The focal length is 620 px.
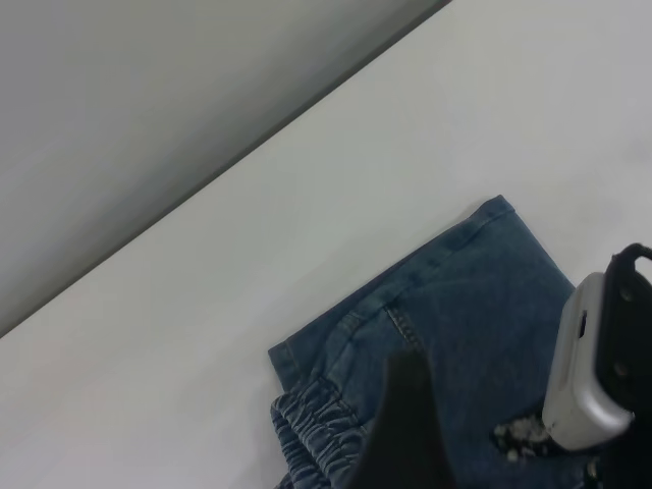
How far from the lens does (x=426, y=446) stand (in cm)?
9.2

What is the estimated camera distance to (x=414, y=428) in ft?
0.317

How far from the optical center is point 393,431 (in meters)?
0.096
